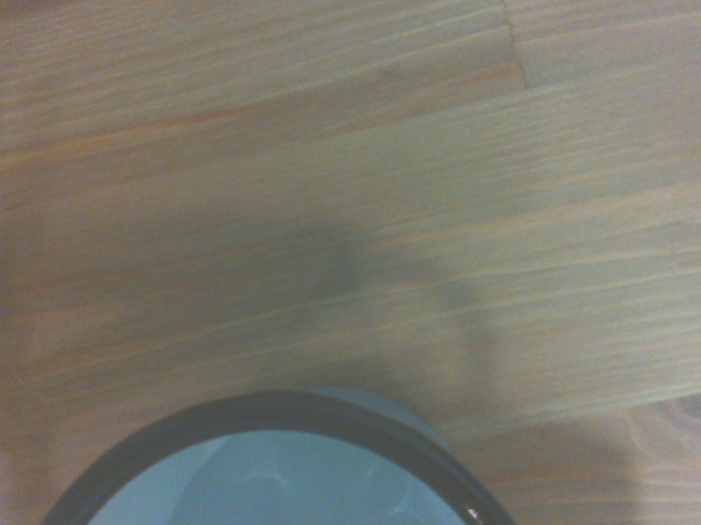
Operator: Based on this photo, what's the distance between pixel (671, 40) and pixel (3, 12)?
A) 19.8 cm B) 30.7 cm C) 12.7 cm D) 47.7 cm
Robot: A
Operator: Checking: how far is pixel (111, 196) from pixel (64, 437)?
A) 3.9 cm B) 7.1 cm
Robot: B
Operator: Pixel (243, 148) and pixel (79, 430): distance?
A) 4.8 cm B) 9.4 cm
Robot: B
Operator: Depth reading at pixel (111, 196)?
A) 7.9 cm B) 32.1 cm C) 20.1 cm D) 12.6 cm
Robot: C
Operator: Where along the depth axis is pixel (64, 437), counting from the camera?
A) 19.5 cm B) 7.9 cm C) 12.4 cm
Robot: A
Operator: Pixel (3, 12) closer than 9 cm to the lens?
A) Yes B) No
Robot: B
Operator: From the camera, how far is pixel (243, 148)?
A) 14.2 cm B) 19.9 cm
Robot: B
